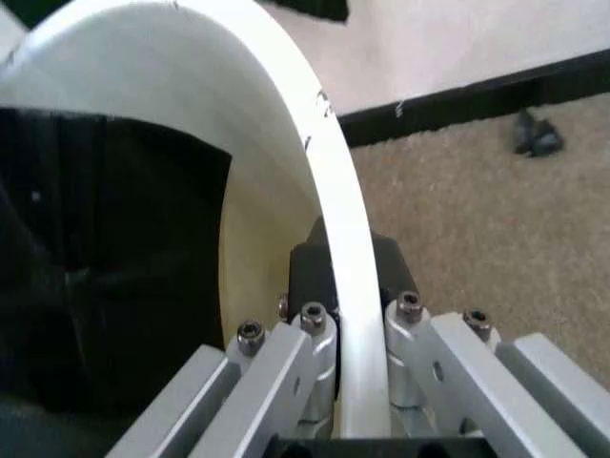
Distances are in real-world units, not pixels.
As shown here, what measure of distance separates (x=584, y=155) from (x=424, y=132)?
0.602 feet

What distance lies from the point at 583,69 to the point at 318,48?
31.2 centimetres

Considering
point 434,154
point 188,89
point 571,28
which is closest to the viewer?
point 188,89

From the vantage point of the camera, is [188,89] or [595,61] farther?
[595,61]

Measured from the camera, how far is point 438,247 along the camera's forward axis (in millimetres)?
389

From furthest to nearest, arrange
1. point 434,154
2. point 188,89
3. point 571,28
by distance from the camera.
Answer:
1. point 434,154
2. point 571,28
3. point 188,89

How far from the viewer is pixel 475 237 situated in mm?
379

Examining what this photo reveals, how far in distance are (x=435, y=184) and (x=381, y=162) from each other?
0.255ft

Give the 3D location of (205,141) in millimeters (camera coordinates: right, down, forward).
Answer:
(-59, -41, 192)

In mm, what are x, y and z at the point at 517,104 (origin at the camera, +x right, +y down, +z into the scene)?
(281, -121, 397)

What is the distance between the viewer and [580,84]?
374 millimetres

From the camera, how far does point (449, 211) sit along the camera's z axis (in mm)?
399

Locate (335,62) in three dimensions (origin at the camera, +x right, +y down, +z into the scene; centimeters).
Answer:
(4.4, -15.3, 37.8)

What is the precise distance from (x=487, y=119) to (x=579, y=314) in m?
0.206

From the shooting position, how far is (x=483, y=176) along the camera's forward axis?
0.397m

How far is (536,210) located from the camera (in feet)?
1.202

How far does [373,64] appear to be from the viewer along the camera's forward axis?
1.233ft

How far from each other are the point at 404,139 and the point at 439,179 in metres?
0.069

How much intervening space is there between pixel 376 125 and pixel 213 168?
30.4cm

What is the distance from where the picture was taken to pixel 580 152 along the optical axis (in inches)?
14.53

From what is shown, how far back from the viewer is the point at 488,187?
0.391m

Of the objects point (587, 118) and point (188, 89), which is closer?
point (188, 89)

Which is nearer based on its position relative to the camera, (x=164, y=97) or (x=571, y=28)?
(x=164, y=97)
